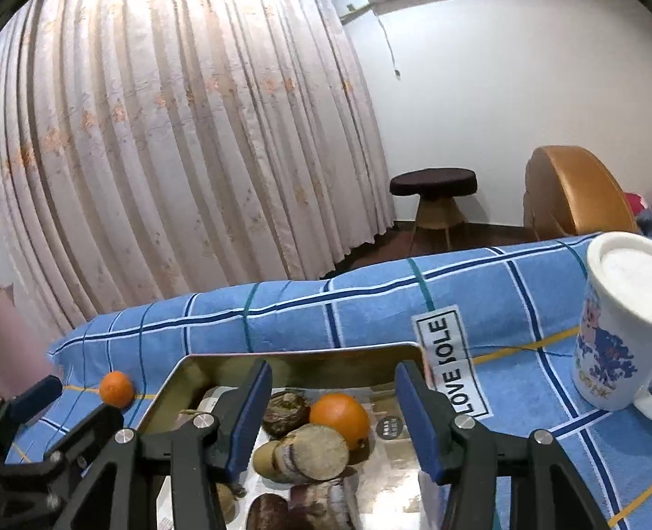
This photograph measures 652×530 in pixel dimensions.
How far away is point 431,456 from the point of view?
6.3 centimetres

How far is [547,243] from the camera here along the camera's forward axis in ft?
0.666

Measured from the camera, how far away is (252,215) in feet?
4.189

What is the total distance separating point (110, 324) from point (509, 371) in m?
0.459

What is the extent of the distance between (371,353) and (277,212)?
130.0cm

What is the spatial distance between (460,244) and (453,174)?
0.503 metres

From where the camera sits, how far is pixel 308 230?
1646mm

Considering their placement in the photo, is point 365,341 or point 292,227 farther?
point 292,227

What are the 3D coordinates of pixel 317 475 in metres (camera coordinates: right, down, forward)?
(-0.005, 0.104, 0.113)

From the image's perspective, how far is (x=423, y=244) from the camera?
1911 mm

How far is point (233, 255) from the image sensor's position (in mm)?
1279

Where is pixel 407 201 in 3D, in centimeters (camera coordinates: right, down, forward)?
(70.1, -55.9, 233.1)

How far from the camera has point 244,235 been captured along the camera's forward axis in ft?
4.323

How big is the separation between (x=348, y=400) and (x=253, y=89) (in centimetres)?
152.1

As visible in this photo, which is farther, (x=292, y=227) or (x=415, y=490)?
(x=292, y=227)

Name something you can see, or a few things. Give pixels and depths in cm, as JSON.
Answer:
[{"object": "tin", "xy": [292, 358], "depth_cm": 19.2}]

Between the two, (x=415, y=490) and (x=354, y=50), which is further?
(x=354, y=50)

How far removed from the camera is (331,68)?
169.0 centimetres
